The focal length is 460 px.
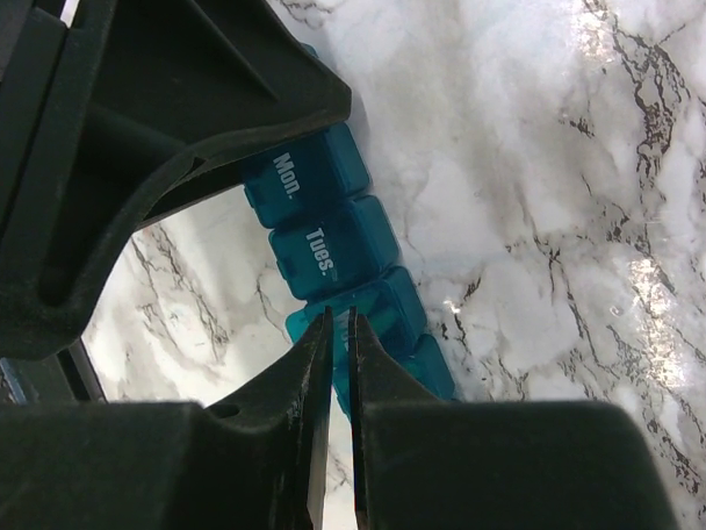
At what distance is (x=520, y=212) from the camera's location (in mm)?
151

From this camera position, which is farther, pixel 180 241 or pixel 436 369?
pixel 180 241

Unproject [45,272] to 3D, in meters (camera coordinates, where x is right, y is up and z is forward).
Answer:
(-0.042, -0.001, 0.062)

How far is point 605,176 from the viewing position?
0.449ft

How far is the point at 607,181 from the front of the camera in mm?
137

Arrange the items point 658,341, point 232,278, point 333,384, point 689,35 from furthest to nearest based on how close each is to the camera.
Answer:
1. point 232,278
2. point 658,341
3. point 689,35
4. point 333,384

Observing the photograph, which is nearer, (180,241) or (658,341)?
(658,341)

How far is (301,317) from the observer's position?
16.8cm

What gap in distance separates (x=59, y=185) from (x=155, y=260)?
181 mm

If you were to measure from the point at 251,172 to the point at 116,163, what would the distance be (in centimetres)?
8.5

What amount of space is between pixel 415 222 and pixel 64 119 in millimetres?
121

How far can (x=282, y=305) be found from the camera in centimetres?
20.5

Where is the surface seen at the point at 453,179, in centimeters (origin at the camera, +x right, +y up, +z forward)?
(3.5, 2.9, 15.7)

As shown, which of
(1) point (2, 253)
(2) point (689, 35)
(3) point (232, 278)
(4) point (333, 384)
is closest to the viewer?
(1) point (2, 253)

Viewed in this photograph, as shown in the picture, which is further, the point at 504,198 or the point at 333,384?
the point at 504,198

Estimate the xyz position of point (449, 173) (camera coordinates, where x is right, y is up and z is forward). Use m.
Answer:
(0.033, 0.031, 0.157)

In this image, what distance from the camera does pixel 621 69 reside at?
127 millimetres

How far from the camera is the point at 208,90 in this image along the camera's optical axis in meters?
0.105

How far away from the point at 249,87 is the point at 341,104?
3.9 centimetres

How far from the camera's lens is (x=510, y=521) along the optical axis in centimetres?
2.9

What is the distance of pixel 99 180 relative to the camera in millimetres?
78

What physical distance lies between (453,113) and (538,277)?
0.204 feet

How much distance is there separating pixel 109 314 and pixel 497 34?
0.242 m
